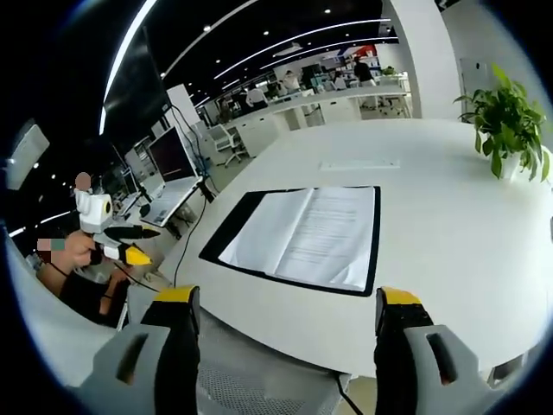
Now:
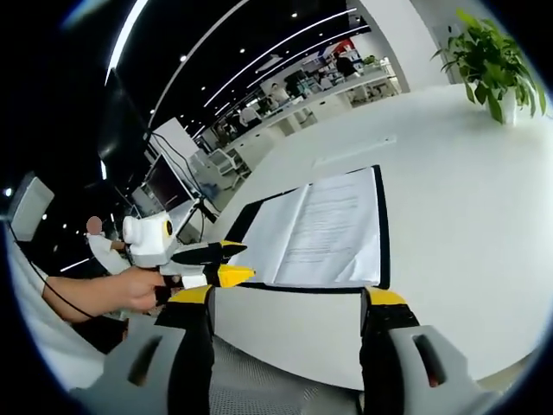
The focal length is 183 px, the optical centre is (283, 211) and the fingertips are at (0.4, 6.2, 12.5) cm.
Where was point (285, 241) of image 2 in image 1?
[287, 238]
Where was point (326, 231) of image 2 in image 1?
[326, 237]
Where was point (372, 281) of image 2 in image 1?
[360, 287]
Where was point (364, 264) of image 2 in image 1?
[355, 273]
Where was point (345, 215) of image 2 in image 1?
[344, 226]
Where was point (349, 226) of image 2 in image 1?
[346, 237]
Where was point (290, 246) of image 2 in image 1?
[292, 244]
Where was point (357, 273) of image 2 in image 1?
[349, 279]
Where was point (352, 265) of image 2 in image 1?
[346, 272]
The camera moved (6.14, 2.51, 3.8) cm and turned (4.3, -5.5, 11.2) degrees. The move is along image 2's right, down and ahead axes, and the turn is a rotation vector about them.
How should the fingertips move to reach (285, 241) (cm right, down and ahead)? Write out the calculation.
Same point in image 1: (287, 238)
Lens distortion: small
With the camera's turn undone = (287, 238) rotated by (-4.3, 5.5, -11.2) degrees = (311, 249)
Shift in x = 311 - 285 = 26 px
Pixels from centre = 311 - 283 = 28 px
Depth = (focal length * move right - pixels from centre * move ahead) / shift = (183 * 6.14 - 28 * 3.8) / 26 = (1123.62 - 106.4) / 26 = 1017.22 / 26 = 39.1 cm
Right of the camera = (x - centre x) * depth / focal length = (285 - 283) * 39.1 / 183 = 0.4 cm
Down from the camera = (y - centre y) * depth / focal length = (241 - 211) * 39.1 / 183 = 6.4 cm
From the fingertips = (right, down, depth) - fingertips = (0.4, 6.4, 39.1) - (0.4, 6.2, 12.5) = (0.0, 0.2, 26.6) cm
Between the fingers? no
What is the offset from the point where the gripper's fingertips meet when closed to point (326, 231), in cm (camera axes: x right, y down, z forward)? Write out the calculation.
Same point in image 1: (326, 237)
Lens distortion: small
With the camera's turn undone = (326, 237) rotated by (-4.3, 5.5, -11.2) degrees = (351, 241)
Shift in x = 351 - 326 = 25 px
Pixels from centre = 351 - 283 = 68 px
Depth = (focal length * move right - pixels from centre * move ahead) / shift = (183 * 6.14 - 68 * 3.8) / 25 = (1123.62 - 258.4) / 25 = 865.22 / 25 = 34.6 cm
Right of the camera = (x - centre x) * depth / focal length = (326 - 283) * 34.6 / 183 = 8.1 cm
Down from the camera = (y - centre y) * depth / focal length = (231 - 211) * 34.6 / 183 = 3.8 cm
From the fingertips = (right, down, depth) - fingertips = (8.1, 3.8, 34.6) - (0.4, 6.2, 12.5) = (7.7, -2.4, 22.1) cm
Between the fingers? no
